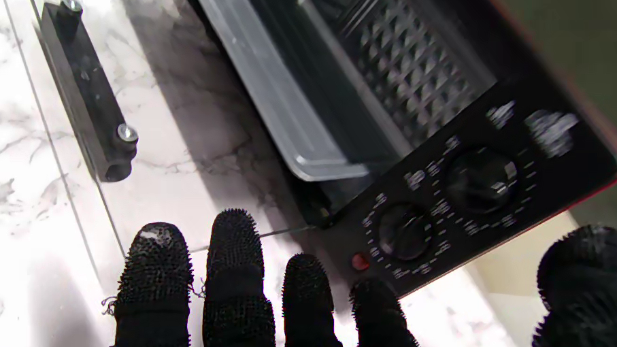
**Guess how far the point at 397,68 is from the lens.**
0.428 m.

**What's the depth of the point at 417,257 in this frame?**
0.226 m.

**How far off is the point at 57,305 from the point at 288,130?**
0.147 m.

**Tell me: the point at 57,305 or the point at 499,143, which is nearer the camera?**
The point at 57,305.

**What distance is the point at 353,143 from the camera at?**
0.284 m.

**Are the camera and the point at 611,156 separated by more than 0.1 m? Answer yes or no.**
Yes.

